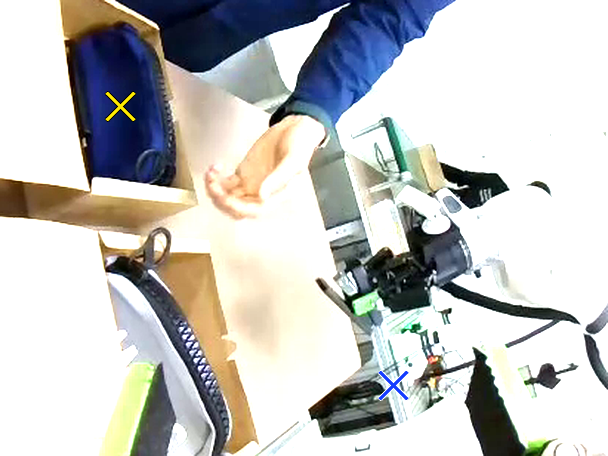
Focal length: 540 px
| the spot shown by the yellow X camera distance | 0.55 metres |
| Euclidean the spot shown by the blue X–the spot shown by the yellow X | 1.69 metres |
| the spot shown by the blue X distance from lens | 1.97 metres |
